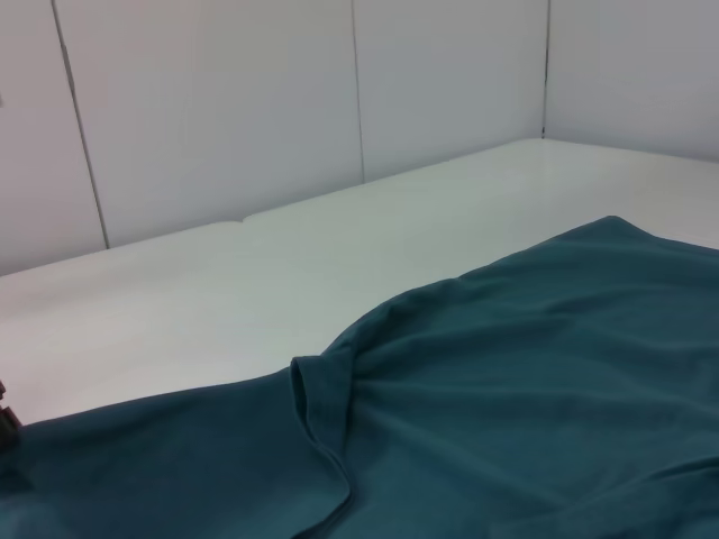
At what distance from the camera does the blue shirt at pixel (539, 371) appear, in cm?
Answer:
about 47.0 cm
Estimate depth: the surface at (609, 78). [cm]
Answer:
about 109.1 cm
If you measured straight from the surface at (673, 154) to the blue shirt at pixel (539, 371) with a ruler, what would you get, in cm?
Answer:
about 69.7 cm
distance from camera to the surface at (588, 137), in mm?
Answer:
about 1151 mm
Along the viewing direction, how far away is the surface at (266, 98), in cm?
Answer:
about 89.5 cm
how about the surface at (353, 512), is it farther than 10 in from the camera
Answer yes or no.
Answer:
yes
